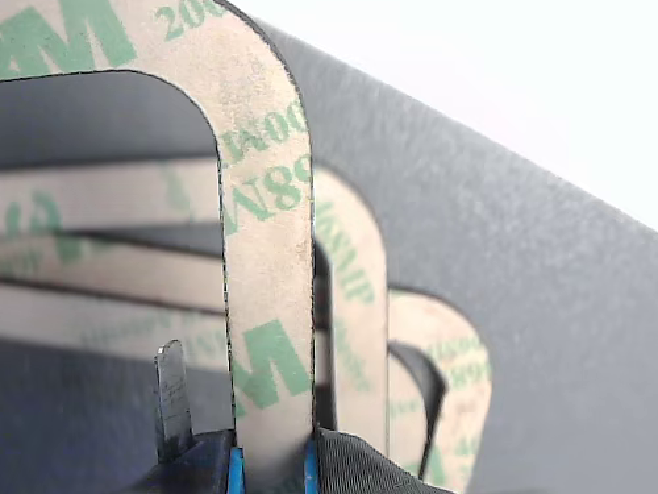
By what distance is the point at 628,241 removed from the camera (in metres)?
0.197

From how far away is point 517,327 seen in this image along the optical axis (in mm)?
203

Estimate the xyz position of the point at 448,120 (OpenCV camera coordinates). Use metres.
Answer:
(0.025, -0.026, 0.187)

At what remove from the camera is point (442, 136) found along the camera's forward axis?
0.616 ft

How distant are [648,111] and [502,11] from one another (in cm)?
4.0

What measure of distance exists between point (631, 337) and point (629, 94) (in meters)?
0.059

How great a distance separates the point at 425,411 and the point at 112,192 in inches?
3.43

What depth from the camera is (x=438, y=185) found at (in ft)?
0.628

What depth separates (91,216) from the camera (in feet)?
0.564

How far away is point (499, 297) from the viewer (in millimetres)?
201

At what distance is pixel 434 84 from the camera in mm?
183

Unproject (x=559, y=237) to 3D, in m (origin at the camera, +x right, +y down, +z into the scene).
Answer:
(0.051, -0.002, 0.196)

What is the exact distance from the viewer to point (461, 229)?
0.195 m

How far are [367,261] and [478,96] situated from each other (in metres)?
0.042

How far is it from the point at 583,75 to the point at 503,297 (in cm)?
5.3

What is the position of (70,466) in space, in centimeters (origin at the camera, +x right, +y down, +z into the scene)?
(-6.4, 5.4, 21.1)

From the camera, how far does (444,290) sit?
200 millimetres
